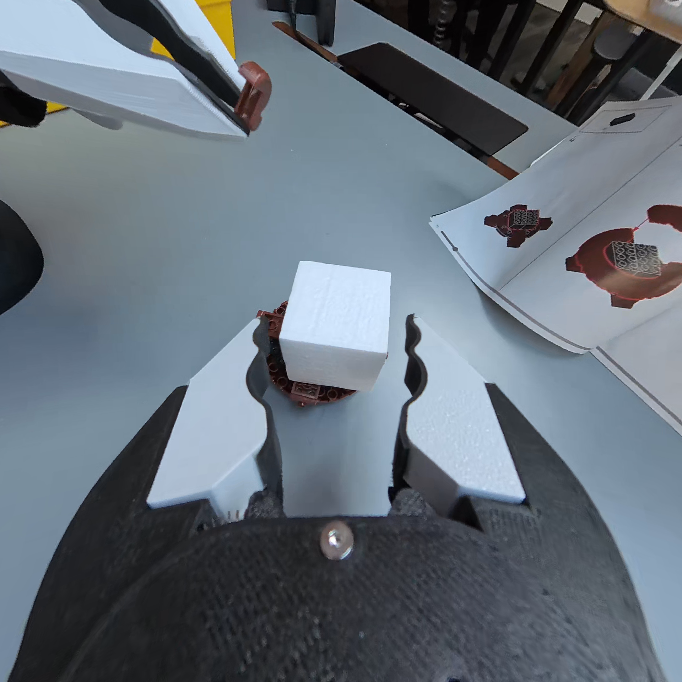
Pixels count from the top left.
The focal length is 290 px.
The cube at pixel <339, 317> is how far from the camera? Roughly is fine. about 0.13 m
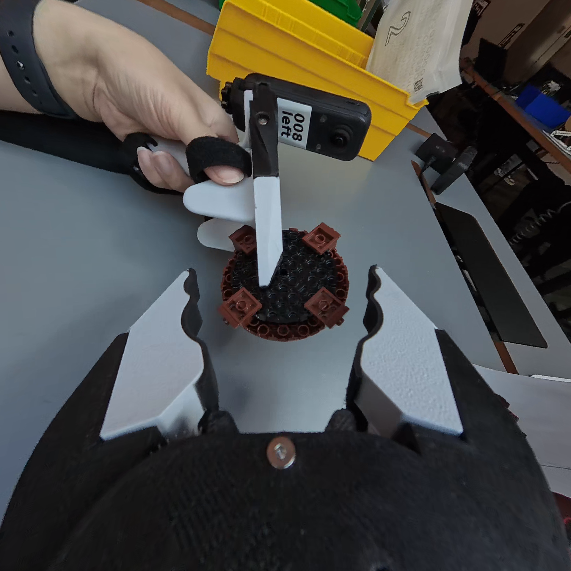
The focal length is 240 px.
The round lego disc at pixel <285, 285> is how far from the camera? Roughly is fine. about 0.14 m
